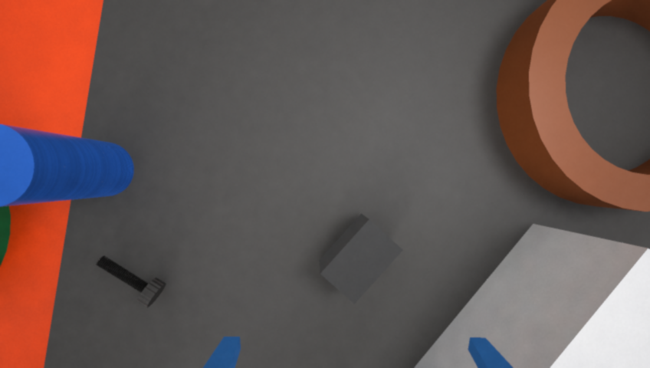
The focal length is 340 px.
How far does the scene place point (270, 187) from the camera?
0.157 m

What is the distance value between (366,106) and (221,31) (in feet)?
0.244

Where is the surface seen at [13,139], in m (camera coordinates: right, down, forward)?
(-0.091, -0.013, 0.098)

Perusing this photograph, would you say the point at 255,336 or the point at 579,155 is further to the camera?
the point at 255,336

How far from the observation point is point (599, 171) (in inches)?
5.44

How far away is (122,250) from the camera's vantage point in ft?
0.508

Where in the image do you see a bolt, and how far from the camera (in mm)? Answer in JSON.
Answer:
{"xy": [134, 280], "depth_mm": 148}

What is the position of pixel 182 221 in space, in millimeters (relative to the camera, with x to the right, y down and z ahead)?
(-66, 17, 156)

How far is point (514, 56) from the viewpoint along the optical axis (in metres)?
0.149

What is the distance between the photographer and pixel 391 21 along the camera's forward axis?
158 millimetres

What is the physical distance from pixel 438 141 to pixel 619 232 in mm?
100

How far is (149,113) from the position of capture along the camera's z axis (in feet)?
0.506

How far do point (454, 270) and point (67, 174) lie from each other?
0.162 meters

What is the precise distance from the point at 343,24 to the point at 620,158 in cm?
14.8

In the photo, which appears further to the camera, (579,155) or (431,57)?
(431,57)

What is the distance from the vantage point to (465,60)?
159mm

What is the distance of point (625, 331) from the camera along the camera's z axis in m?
0.107

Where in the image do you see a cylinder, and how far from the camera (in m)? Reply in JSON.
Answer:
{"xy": [58, 167], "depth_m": 0.108}
